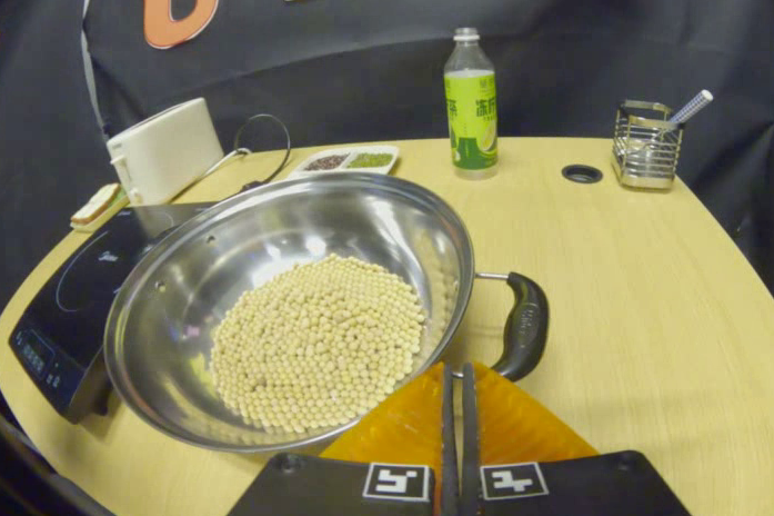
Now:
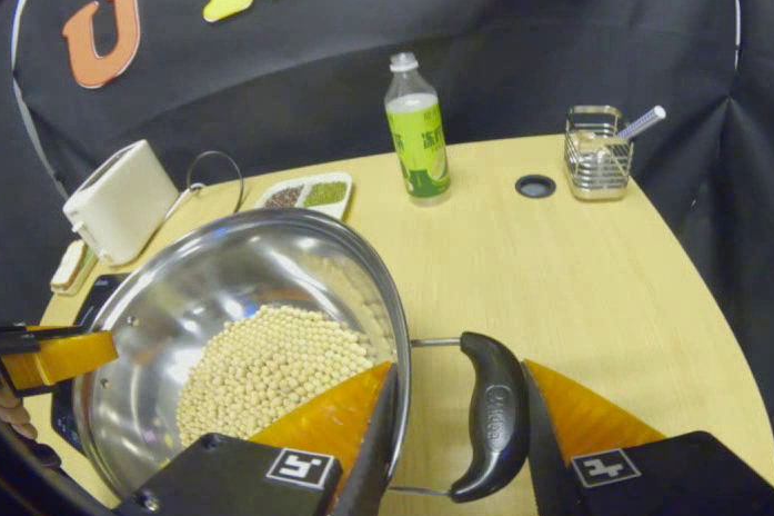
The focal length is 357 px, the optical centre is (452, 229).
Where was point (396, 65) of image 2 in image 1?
[460, 35]
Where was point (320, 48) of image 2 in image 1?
[386, 36]
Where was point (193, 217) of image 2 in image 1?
[234, 176]
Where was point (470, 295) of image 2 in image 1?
[513, 259]
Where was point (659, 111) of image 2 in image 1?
[707, 95]
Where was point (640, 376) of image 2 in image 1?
[690, 352]
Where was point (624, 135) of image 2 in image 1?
[673, 121]
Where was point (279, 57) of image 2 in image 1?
[345, 40]
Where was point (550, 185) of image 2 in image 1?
[597, 174]
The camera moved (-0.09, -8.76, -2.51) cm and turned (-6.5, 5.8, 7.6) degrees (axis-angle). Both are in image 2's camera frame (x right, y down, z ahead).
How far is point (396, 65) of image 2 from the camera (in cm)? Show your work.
Same point in image 1: (460, 35)
Lens distortion: too large to triangulate
Depth by eye: about 35.6 cm
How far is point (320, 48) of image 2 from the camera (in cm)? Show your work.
Same point in image 1: (386, 36)
Lens distortion: too large to triangulate
Depth by eye: about 55.9 cm
